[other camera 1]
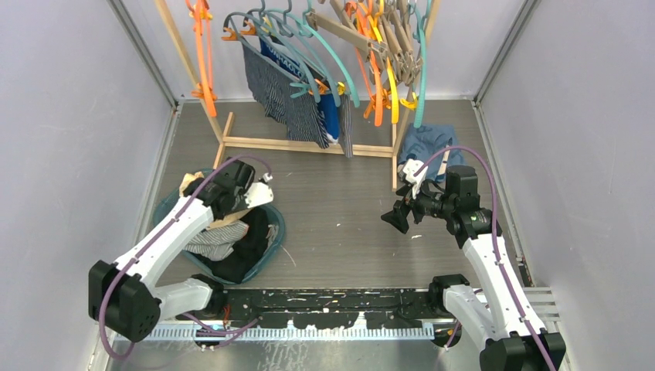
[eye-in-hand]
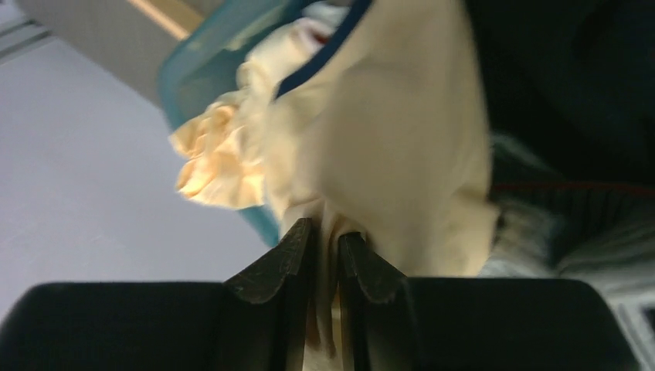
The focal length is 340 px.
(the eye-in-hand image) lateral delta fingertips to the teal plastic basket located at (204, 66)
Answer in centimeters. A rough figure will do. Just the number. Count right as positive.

-7

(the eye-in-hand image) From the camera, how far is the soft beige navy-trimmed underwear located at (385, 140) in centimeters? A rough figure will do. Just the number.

13

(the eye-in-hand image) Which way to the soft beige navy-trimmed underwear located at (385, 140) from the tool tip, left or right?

right

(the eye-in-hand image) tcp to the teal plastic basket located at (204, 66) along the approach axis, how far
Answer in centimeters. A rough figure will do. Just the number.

10

